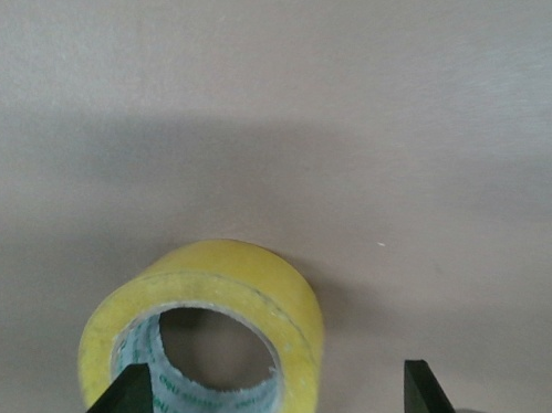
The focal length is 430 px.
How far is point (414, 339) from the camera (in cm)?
22.1
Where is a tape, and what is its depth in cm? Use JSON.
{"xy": [210, 379], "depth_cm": 24.0}
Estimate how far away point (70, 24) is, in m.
0.205
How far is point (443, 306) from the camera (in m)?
0.215
